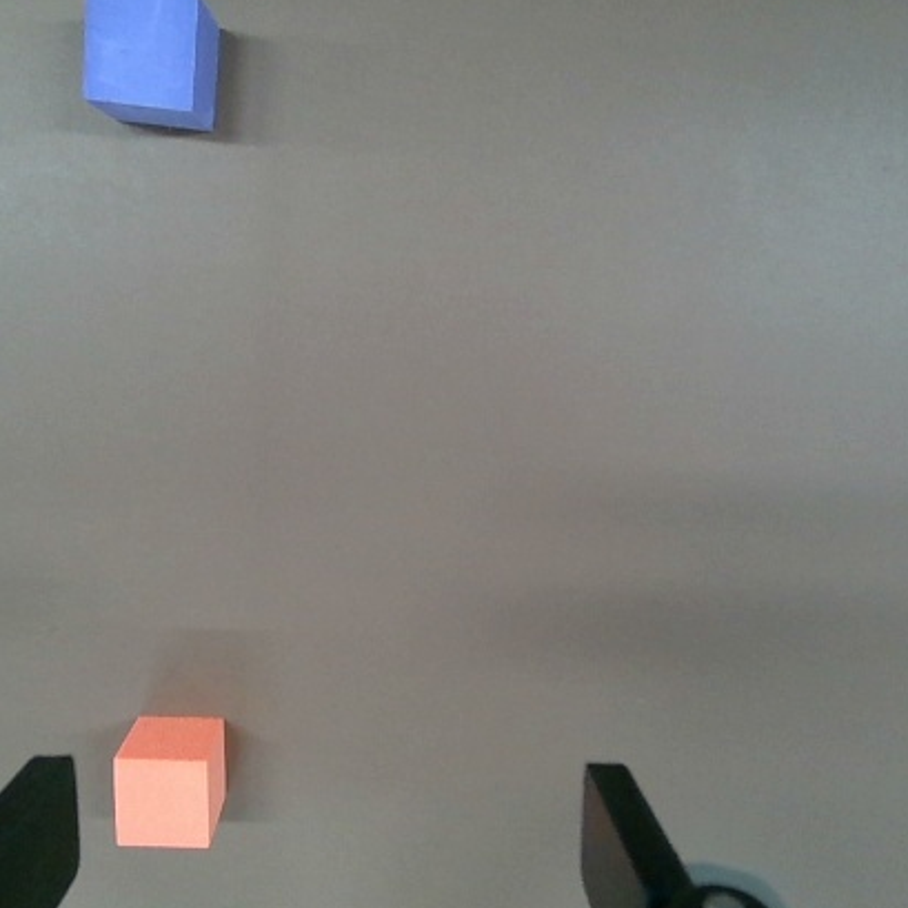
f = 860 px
Input: Along the approach axis, how far is the orange block located at (x=169, y=767) ahead of the jaws?
[A] 0.364 m
[B] 0.116 m
[C] 0.206 m
Output: A
Input: Tell me how far into the scene the small matte sky-blue cube located at (x=149, y=38) sits, measured from the camera.
[A] 0.162 m
[B] 0.453 m
[C] 0.758 m
[D] 0.271 m
Output: B
Input: How far above or below the gripper's pointing line does the small matte sky-blue cube located at (x=149, y=38) sit in the in-hand camera?
[A] down 0.251 m
[B] up 0.251 m
Output: B
Input: Figure out whether the small matte sky-blue cube located at (x=149, y=38) lies left or right of the hand.
[A] right
[B] left
Output: B
